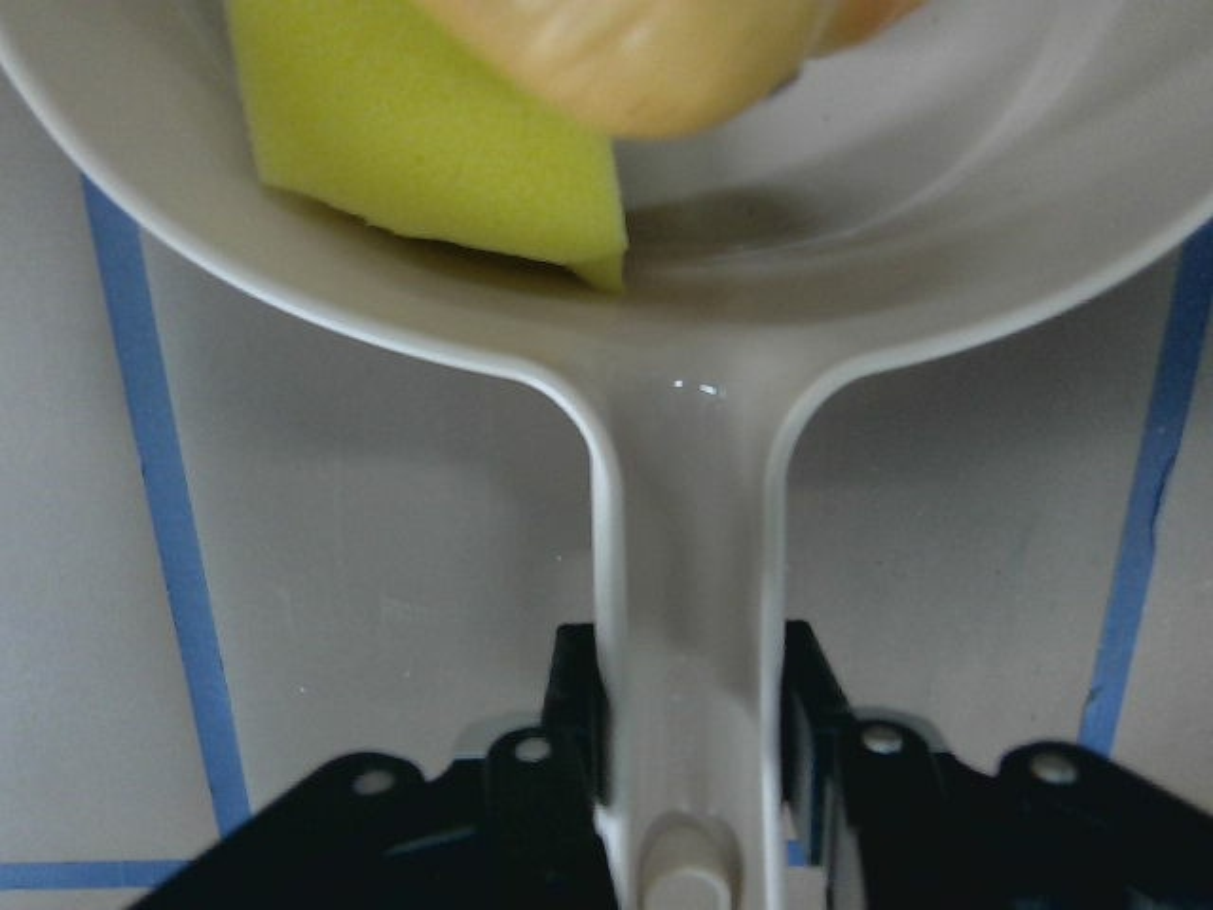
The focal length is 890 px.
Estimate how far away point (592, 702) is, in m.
0.131
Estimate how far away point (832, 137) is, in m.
0.186
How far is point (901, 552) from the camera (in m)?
0.225
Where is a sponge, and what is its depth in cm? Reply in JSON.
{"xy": [376, 118], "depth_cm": 15.6}
